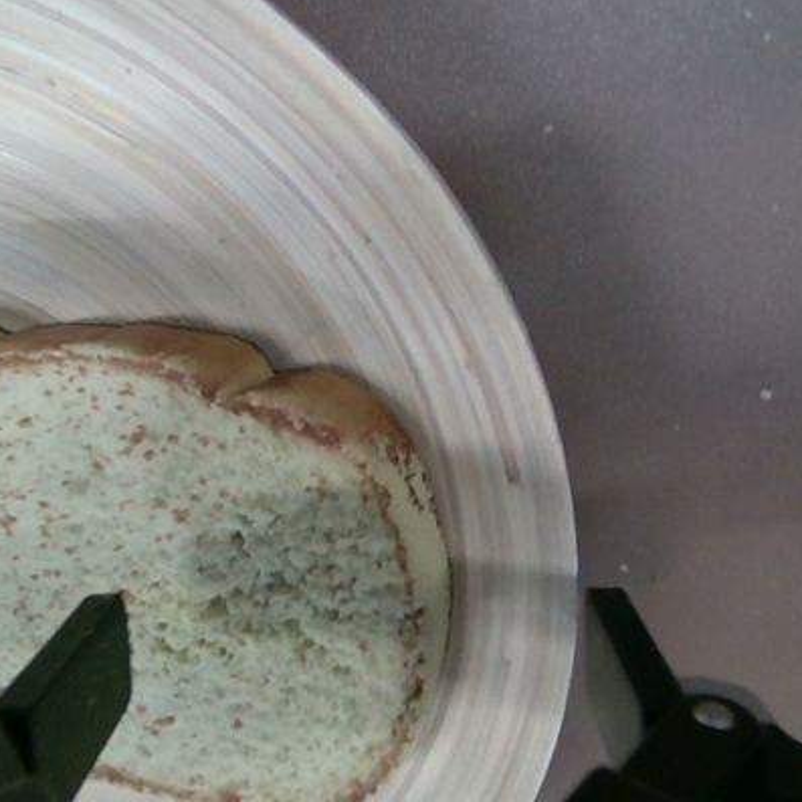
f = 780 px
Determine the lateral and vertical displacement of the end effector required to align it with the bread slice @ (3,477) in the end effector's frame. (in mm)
74 left, 27 up
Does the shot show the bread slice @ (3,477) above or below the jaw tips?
above
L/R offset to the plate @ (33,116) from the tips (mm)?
64 left
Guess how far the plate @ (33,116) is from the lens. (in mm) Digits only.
155
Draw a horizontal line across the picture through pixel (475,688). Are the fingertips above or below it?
above
